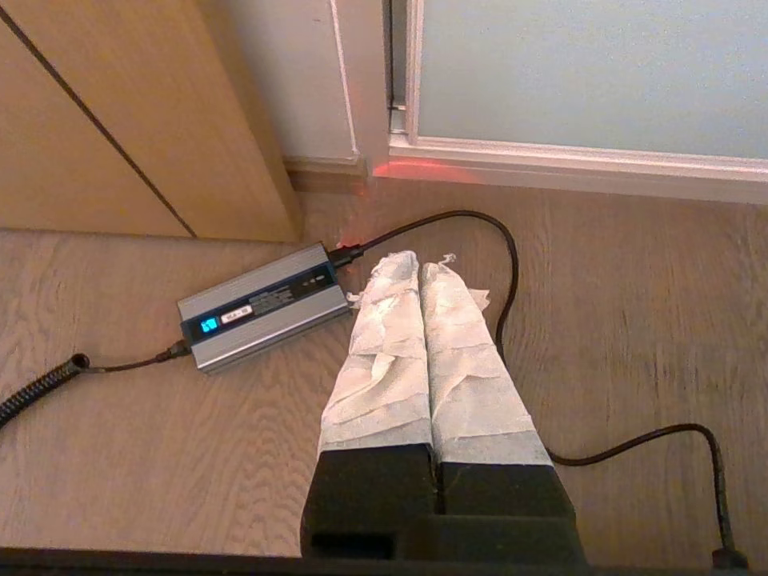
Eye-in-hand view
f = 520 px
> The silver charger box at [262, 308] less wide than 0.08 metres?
No.
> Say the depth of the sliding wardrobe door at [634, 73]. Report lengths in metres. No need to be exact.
Roughly 0.60 metres.
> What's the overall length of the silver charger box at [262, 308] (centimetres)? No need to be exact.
22 centimetres.
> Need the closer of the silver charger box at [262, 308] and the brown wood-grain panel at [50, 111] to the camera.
The brown wood-grain panel is nearer.
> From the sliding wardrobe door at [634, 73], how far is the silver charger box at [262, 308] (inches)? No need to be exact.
It comes to 21 inches.
